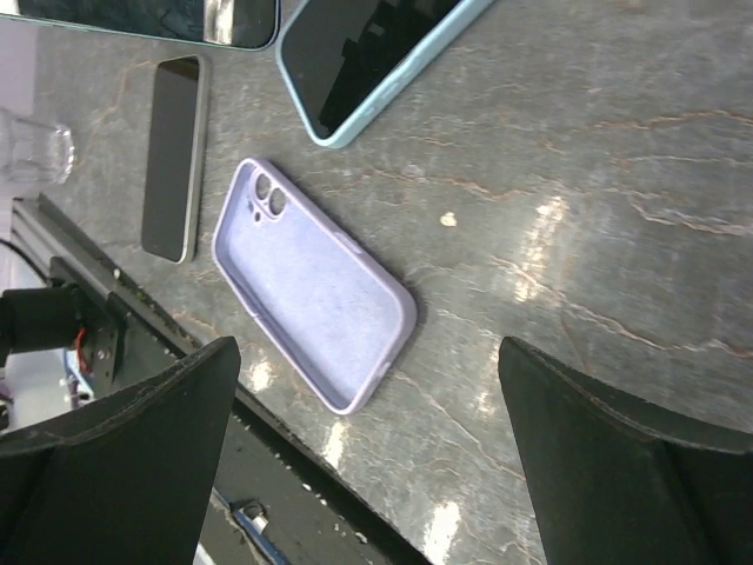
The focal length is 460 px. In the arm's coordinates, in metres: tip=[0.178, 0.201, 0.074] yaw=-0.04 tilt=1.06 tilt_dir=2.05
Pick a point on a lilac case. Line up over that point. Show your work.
Lilac case: pixel (335, 312)
Spot straight below the gripper: (464, 331)
Error right in the picture: about -0.075 m
Error up in the picture: about 0.005 m
Picture right, in the arm's axes = (cos(yaw), sin(yaw)) = (cos(-0.04), sin(-0.04)) = (0.999, -0.040)
Picture up, in the arm's axes = (-sin(yaw), cos(yaw)) = (0.040, 0.999)
Move = error right * picture right + error up * picture up = -0.075 * (0.999, -0.040) + 0.005 * (0.040, 0.999) = (-0.075, 0.008) m
Target = tip + move = (0.178, 0.201) + (-0.075, 0.008) = (0.103, 0.209) m
Length of the move = sqrt((-0.075)^2 + 0.008^2) = 0.075 m
Lined up before moving (within 0.02 m)? 0.075 >= 0.02, so no
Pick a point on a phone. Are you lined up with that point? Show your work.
Phone: pixel (181, 79)
Spot straight below the gripper: (464, 331)
Error right in the picture: about -0.219 m
Error up in the picture: about 0.165 m
Picture right, in the arm's axes = (cos(yaw), sin(yaw)) = (cos(-0.04), sin(-0.04)) = (0.999, -0.040)
Picture up, in the arm's axes = (-sin(yaw), cos(yaw)) = (0.040, 0.999)
Move = error right * picture right + error up * picture up = -0.219 * (0.999, -0.040) + 0.165 * (0.040, 0.999) = (-0.212, 0.174) m
Target = tip + move = (0.178, 0.201) + (-0.212, 0.174) = (-0.034, 0.375) m
Length of the move = sqrt((-0.212)^2 + 0.174^2) = 0.274 m
Lined up (within 0.02 m)? 0.274 >= 0.02, so no
